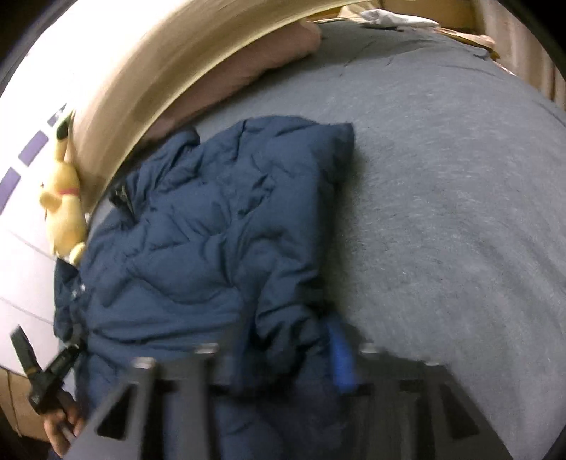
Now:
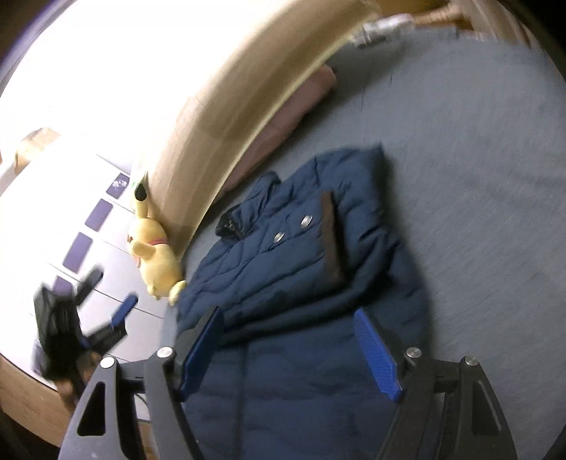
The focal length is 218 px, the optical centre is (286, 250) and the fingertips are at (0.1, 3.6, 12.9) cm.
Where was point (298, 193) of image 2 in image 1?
[205, 168]
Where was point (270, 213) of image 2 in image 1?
[168, 187]
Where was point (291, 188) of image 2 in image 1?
[200, 158]
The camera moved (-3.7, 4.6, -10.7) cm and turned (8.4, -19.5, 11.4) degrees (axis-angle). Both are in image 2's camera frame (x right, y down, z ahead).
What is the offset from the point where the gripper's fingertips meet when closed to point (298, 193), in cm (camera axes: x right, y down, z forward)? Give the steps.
Match in image 1: (205, 168)
Lens distortion: too large to triangulate
Depth: about 31.9 cm
Right of the camera: about 1.7 cm
Down from the camera: about -8.5 cm
Offset = (right, down, depth) - fingertips = (1.7, -8.5, 31.9) - (0.1, 3.6, 12.9) = (1.6, -12.1, 19.0) cm
Between the fingers? no
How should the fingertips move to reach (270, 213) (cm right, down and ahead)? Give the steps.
Match in image 1: (168, 187)
Lens distortion: too large to triangulate
Depth: about 36.1 cm
Right of the camera = (x - centre x) * depth / focal length = (270 - 286) * 36.1 / 218 = -2.6 cm
Down from the camera = (y - centre y) * depth / focal length = (213 - 250) * 36.1 / 218 = -6.1 cm
Offset = (right, down, depth) - fingertips = (-2.6, -6.1, 36.1) - (0.1, 3.6, 12.9) = (-2.7, -9.7, 23.2) cm
Between the fingers? no
